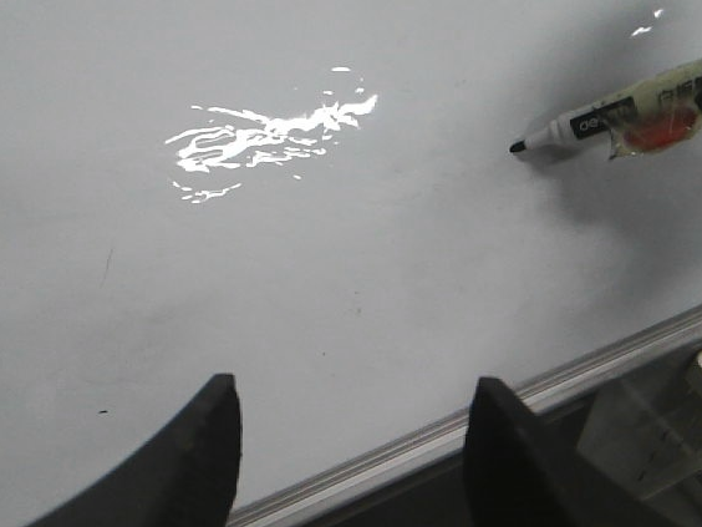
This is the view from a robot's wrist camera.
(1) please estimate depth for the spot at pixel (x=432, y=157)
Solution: 29.0 cm
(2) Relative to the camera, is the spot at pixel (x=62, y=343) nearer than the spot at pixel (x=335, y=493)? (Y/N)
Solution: Y
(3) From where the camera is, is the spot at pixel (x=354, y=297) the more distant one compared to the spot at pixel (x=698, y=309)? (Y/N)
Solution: N
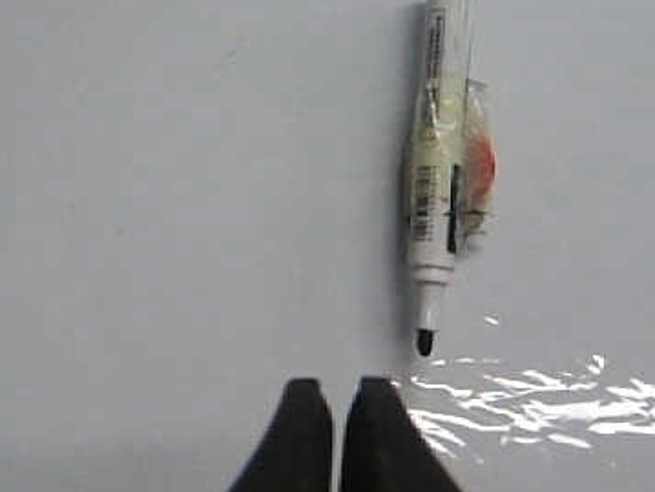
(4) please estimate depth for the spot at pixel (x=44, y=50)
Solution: 30.5 cm
